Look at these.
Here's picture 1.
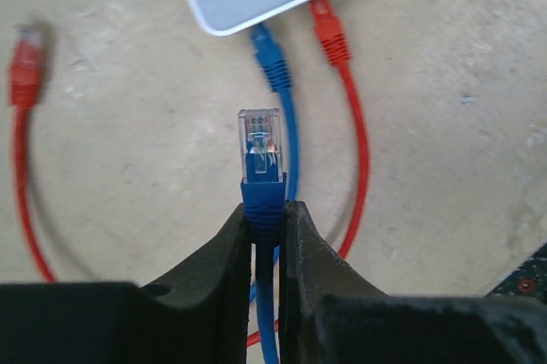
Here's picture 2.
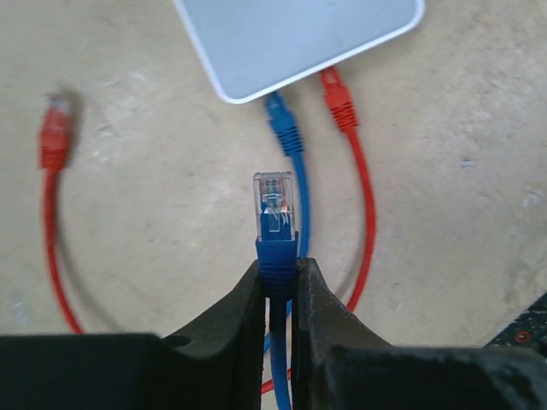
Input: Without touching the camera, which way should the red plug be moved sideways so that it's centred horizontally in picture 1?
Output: right
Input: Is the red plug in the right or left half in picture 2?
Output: left
